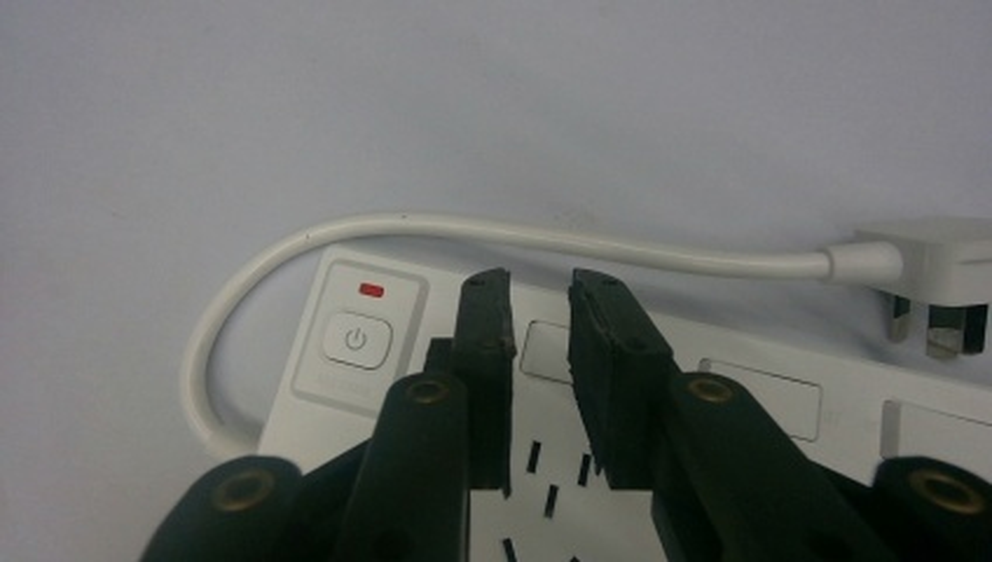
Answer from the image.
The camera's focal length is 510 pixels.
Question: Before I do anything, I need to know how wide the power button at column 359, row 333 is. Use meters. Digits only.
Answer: 0.013

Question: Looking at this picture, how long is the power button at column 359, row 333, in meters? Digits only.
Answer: 0.018

